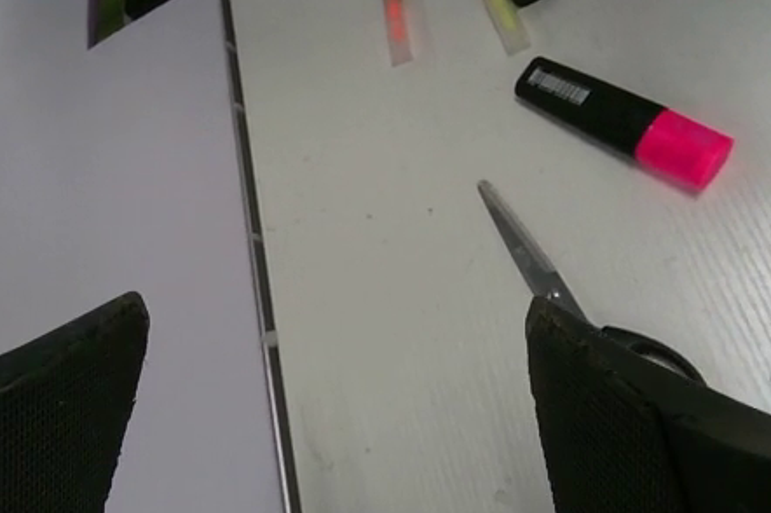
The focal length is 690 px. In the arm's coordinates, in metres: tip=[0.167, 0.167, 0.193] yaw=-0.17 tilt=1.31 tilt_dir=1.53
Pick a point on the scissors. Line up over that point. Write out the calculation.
Scissors: pixel (539, 271)
Going straight down, the gripper lands at: (521, 418)
Error right in the picture ≈ 0.015 m
Error up in the picture ≈ 0.066 m
Picture right, in the arm's axes = (cos(yaw), sin(yaw)) = (cos(-0.17), sin(-0.17)) = (0.986, -0.169)
Picture up, in the arm's axes = (-sin(yaw), cos(yaw)) = (0.169, 0.986)
Move = error right × picture right + error up × picture up = 0.015 × (0.986, -0.169) + 0.066 × (0.169, 0.986) = (0.026, 0.063) m
Goal = tip + move = (0.167, 0.167) + (0.026, 0.063) = (0.193, 0.230) m
Length of the move = √(0.026² + 0.063²) = 0.068 m
Lined up before the move (within 0.02 m)? 0.068 ≥ 0.02, so no
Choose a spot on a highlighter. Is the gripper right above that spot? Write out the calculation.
Highlighter: pixel (663, 140)
Going straight down, the gripper lands at: (521, 418)
Error right in the picture ≈ 0.077 m
Error up in the picture ≈ 0.114 m
Picture right, in the arm's axes = (cos(yaw), sin(yaw)) = (cos(-0.17), sin(-0.17)) = (0.986, -0.169)
Picture up, in the arm's axes = (-sin(yaw), cos(yaw)) = (0.169, 0.986)
Move = error right × picture right + error up × picture up = 0.077 × (0.986, -0.169) + 0.114 × (0.169, 0.986) = (0.095, 0.099) m
Goal = tip + move = (0.167, 0.167) + (0.095, 0.099) = (0.262, 0.266) m
Length of the move = √(0.095² + 0.099²) = 0.137 m
Lined up (within 0.02 m)? 0.137 ≥ 0.02, so no
